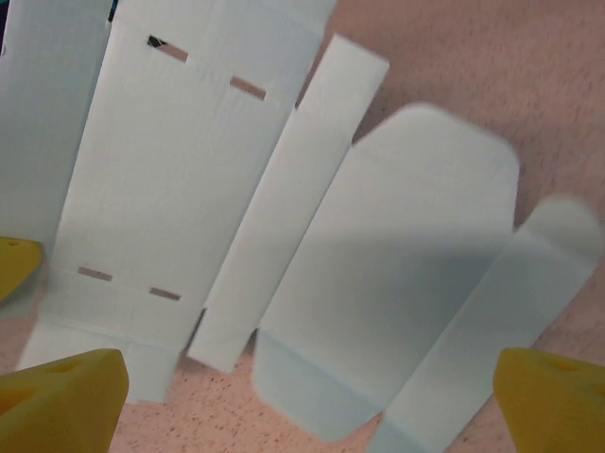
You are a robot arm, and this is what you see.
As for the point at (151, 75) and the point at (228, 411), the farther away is the point at (228, 411).
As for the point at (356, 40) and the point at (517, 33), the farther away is the point at (356, 40).
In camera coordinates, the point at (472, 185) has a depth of 21 centimeters.
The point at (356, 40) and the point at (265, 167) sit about 32 centimeters from each other.
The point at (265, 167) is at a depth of 22 centimeters.
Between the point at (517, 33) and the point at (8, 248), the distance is 46 centimeters.
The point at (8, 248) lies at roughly 20 centimeters from the camera.
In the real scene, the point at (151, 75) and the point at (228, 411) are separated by 24 centimeters, point to point.
